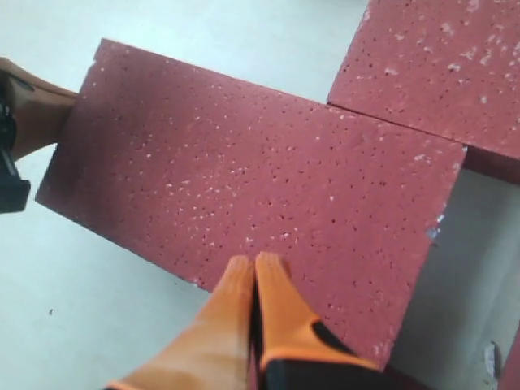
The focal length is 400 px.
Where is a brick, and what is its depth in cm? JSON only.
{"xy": [196, 166], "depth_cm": 22.5}
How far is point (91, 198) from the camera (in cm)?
24.3
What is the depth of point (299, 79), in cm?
28.0
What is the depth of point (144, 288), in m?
0.29
